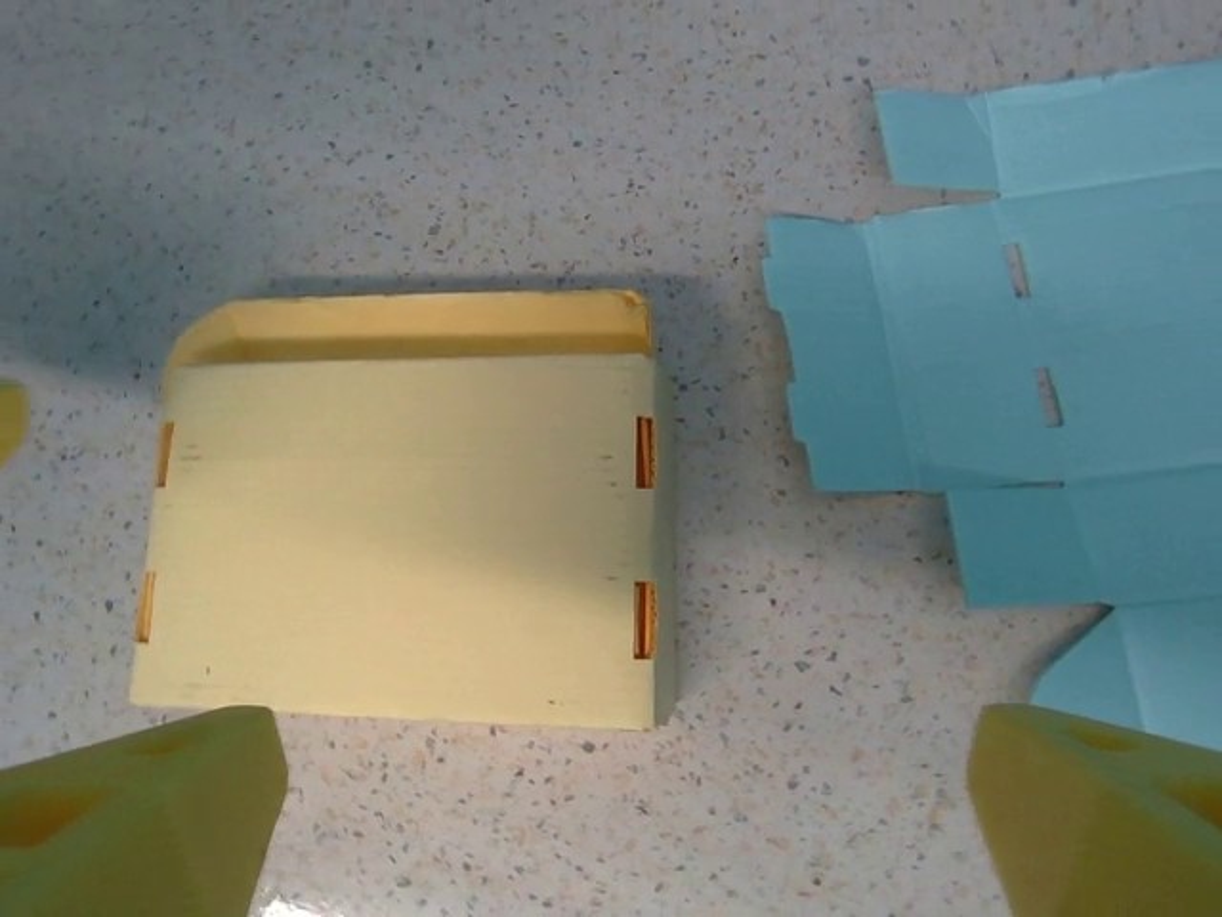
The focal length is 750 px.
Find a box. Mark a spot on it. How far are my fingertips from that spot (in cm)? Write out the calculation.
Where the fingertips would meet: pixel (624, 744), depth ≈ 9.3 cm
Box: pixel (401, 535), depth ≈ 21.2 cm
Ahead = object depth - fingertip depth = 21.2 - 9.3 = 11.9 cm
Right of the fingertips ≈ -6.1 cm
Down from the fingertips ≈ -1.5 cm
Total distance = sqrt(ahead^2 + right^2 + down^2) = sqrt(11.9^2 + (-6.1)^2 + (-1.5)^2) = 13.5 cm
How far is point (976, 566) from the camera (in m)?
0.214
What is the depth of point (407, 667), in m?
0.204
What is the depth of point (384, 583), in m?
0.209
